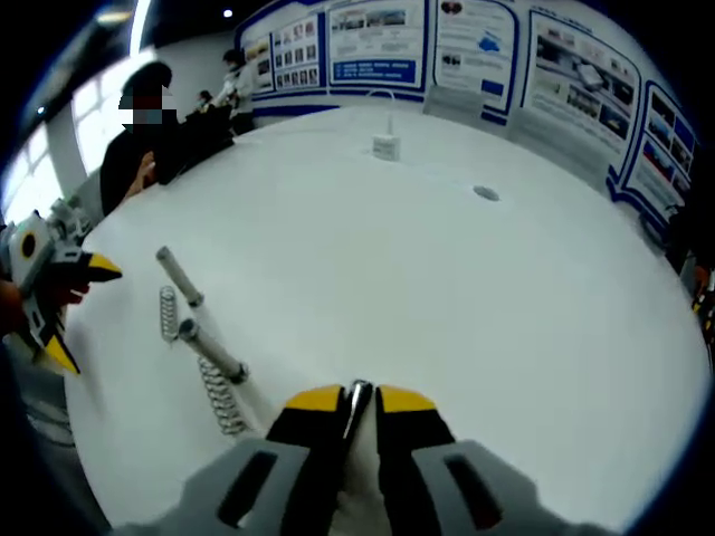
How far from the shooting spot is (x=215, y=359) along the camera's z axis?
98 mm

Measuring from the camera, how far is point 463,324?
0.495 ft

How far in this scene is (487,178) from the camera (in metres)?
0.325

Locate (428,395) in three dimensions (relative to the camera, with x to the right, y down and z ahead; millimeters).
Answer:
(39, 70, 120)

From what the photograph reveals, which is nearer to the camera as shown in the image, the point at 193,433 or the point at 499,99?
the point at 193,433

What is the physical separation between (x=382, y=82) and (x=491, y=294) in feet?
8.075

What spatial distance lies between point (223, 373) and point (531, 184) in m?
0.516

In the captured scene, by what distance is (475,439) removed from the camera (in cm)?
9.8

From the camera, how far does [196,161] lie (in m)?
0.414

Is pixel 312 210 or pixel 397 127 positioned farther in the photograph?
pixel 397 127

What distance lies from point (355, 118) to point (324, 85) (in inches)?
94.19

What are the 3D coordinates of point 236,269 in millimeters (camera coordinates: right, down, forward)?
(-110, -5, 185)

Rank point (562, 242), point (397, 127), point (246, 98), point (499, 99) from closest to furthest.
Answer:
point (562, 242), point (397, 127), point (499, 99), point (246, 98)

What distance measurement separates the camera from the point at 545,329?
0.468 feet

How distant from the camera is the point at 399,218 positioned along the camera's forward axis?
23.3 centimetres

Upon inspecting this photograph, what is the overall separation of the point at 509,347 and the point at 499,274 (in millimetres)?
72

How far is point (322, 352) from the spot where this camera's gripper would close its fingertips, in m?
0.034

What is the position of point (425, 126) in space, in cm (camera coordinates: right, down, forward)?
(18.3, -43.0, 56.2)

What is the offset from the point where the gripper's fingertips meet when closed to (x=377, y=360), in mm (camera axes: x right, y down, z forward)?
(5, -11, 10)

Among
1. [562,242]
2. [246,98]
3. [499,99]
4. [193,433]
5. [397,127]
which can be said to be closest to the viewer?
[193,433]

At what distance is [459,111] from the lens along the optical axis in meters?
1.323

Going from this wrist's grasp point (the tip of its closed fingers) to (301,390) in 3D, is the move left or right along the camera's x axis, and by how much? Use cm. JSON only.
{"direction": "left", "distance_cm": 3.9}

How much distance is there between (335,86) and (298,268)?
287.1 centimetres

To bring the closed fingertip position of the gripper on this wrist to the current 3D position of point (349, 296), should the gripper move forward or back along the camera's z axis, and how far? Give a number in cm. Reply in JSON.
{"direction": "forward", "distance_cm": 4.2}

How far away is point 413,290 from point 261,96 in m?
4.404

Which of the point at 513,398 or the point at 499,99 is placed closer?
the point at 513,398

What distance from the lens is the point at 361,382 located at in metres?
0.122
